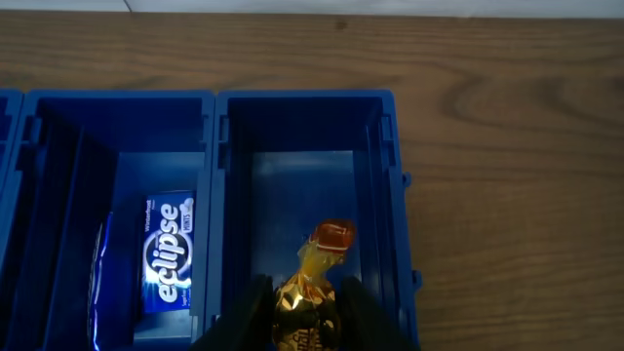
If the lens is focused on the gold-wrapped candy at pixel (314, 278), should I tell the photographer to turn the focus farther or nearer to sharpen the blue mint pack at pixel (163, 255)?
Farther
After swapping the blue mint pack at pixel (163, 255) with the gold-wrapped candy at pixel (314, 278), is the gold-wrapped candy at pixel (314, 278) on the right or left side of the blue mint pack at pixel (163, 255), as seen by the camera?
Left
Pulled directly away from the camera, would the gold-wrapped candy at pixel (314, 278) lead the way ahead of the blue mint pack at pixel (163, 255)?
No
